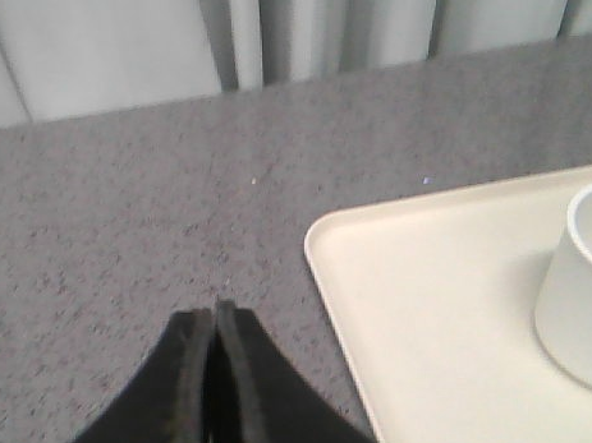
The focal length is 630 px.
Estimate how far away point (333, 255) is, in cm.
44.7
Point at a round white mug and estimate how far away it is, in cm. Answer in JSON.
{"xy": [578, 299], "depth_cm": 33.3}
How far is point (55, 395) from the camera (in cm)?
38.6
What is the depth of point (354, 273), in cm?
43.3
